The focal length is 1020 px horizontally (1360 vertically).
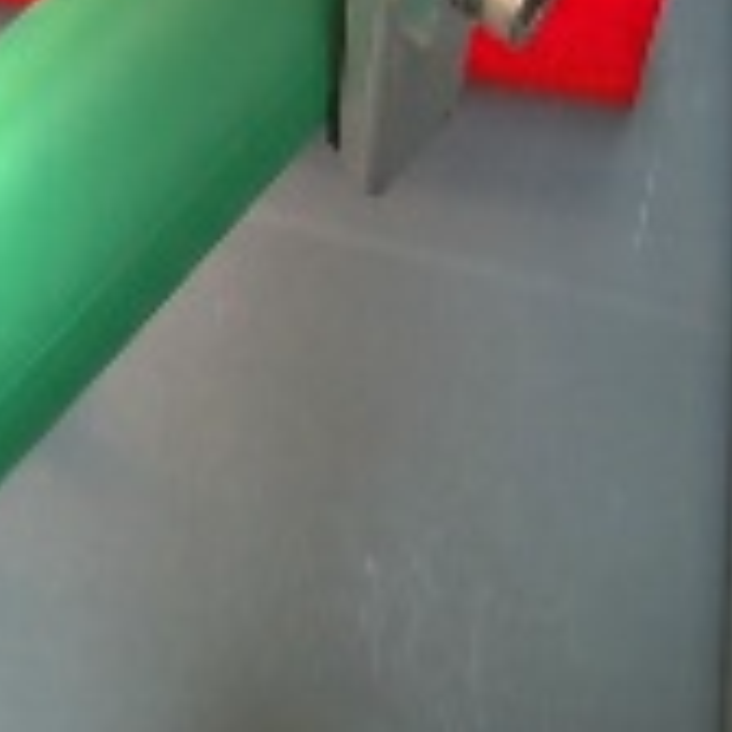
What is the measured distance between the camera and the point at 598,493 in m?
0.288

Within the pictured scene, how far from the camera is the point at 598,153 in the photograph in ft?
1.084

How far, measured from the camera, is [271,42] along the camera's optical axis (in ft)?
0.433

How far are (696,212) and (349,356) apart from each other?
0.371 feet

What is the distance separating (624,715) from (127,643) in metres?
0.125

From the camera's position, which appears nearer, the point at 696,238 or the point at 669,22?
the point at 696,238

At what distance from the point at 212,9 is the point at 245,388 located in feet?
0.566

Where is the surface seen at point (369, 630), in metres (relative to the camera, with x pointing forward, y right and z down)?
(0.271, 0.000, 0.051)

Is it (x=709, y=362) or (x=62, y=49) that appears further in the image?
(x=709, y=362)

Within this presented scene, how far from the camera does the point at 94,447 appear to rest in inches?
11.24

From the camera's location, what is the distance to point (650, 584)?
27.9cm

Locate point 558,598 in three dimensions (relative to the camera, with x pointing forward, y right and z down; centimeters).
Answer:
(27.6, 4.9, 4.4)

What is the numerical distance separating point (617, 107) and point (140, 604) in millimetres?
191

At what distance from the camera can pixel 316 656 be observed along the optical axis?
26.8 centimetres

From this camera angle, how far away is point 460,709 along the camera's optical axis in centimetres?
26.5

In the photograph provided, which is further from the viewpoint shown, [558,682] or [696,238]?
[696,238]

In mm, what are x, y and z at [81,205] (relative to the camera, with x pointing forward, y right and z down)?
(120, -34, -14)

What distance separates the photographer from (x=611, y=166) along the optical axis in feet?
1.079

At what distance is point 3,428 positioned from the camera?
0.120m

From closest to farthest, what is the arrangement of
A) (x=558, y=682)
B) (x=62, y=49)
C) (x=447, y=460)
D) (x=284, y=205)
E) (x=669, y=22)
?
(x=62, y=49) < (x=558, y=682) < (x=447, y=460) < (x=284, y=205) < (x=669, y=22)

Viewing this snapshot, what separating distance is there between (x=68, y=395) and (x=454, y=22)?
6.2cm

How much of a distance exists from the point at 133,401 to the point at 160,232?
0.171 m

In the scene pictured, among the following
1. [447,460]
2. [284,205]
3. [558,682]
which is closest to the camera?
[558,682]
